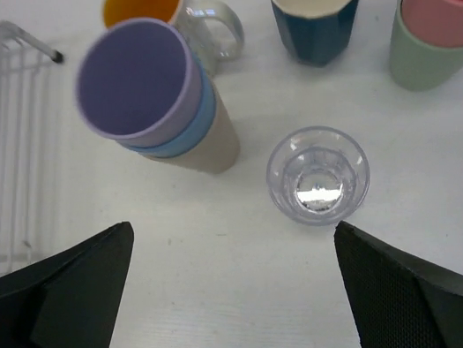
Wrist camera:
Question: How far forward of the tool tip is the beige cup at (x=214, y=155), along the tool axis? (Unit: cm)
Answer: 14.2 cm.

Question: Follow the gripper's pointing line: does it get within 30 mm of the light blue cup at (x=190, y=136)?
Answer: No.

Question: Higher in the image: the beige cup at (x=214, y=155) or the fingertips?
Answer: The beige cup at (x=214, y=155).

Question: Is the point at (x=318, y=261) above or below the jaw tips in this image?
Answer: Below.

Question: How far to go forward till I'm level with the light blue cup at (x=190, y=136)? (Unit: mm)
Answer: 104 mm.

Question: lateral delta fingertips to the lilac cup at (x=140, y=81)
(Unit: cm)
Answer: Left: 7.7 cm.

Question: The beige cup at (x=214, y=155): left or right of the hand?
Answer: Left.

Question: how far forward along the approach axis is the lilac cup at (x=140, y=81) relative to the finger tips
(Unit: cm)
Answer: 16.5 cm.

